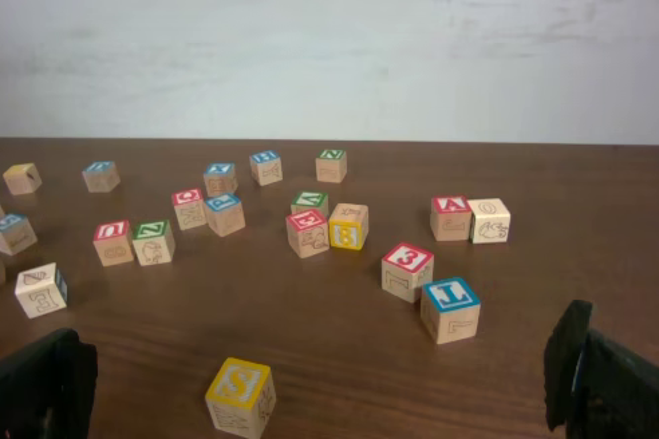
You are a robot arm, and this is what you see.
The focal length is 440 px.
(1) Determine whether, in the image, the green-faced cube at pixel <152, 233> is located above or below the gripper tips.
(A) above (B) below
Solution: (A)
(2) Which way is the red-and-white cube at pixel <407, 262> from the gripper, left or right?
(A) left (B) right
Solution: (B)
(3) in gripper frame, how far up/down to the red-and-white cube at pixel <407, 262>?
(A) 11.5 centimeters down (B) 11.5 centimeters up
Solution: (A)
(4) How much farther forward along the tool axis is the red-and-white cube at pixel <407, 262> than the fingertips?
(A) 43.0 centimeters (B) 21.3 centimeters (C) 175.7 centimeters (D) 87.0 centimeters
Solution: (B)
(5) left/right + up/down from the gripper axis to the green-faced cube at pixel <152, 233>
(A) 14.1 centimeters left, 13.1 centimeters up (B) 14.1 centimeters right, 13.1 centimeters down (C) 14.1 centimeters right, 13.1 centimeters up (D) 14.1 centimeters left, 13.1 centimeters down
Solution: (D)
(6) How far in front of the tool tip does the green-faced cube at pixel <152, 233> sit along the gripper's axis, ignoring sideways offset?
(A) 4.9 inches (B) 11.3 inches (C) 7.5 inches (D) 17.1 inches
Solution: (B)
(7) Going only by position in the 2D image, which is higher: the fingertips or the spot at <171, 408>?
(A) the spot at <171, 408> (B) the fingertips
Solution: (B)
